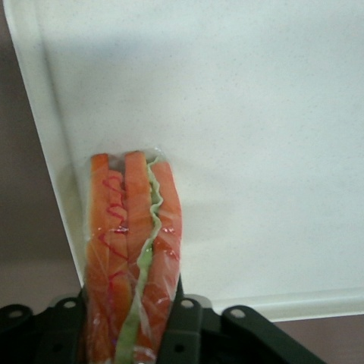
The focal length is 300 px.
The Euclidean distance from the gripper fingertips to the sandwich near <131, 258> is 45 mm.
